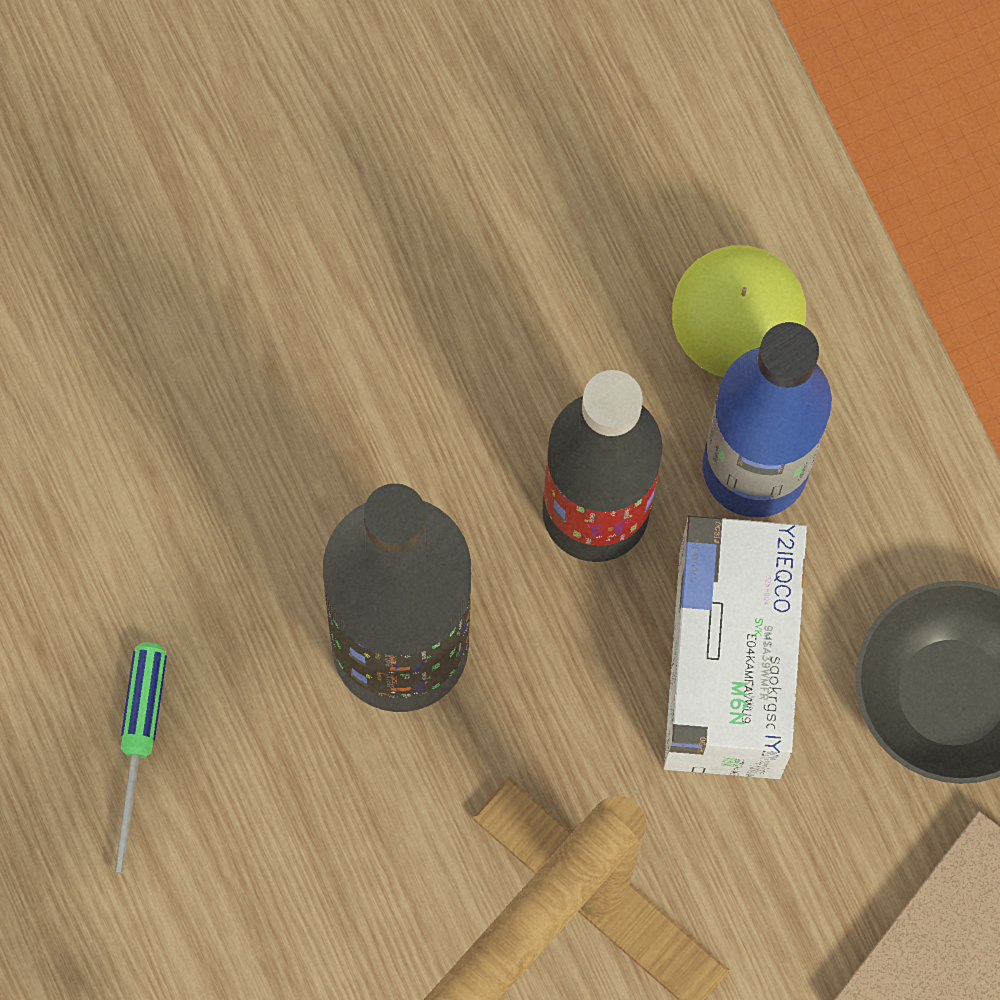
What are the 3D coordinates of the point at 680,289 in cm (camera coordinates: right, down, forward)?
(10.0, -11.7, 229.1)

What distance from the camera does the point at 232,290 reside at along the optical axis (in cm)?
233.8

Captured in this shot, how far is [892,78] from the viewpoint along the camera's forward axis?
3.327 metres

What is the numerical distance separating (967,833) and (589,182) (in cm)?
43.0

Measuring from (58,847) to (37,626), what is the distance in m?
0.124

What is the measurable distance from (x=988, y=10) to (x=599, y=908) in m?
1.333

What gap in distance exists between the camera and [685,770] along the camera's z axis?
2270 mm

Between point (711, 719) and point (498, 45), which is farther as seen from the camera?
point (498, 45)

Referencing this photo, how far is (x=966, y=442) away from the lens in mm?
2322

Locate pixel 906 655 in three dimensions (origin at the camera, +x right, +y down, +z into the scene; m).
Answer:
(0.225, 0.086, 2.286)

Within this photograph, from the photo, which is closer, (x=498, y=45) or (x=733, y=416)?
(x=733, y=416)

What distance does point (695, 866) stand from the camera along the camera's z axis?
7.418 ft

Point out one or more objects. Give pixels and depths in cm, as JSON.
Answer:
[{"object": "box", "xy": [735, 647], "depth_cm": 220.9}, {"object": "bottle", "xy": [768, 424], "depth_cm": 215.4}]

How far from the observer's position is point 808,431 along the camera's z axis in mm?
2168

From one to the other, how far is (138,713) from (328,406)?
0.679 feet

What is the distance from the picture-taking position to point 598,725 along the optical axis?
227.9 cm

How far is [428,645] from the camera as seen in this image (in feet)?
6.980
